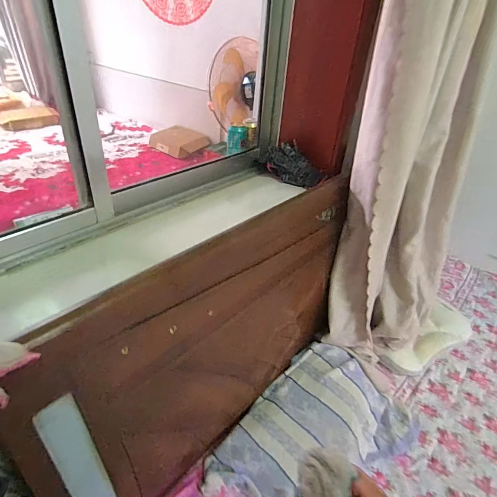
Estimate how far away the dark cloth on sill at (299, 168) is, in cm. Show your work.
Edges: (272, 147), (310, 188)
True span ≈ 18.0 cm
Apparent span = √((310 − 272)² + (188 − 147)²) = 56 px
Focal length ≈ 340 px
Distance = focal length × true span / apparent span = 340 × 18.0 / 56 = 109.3 cm
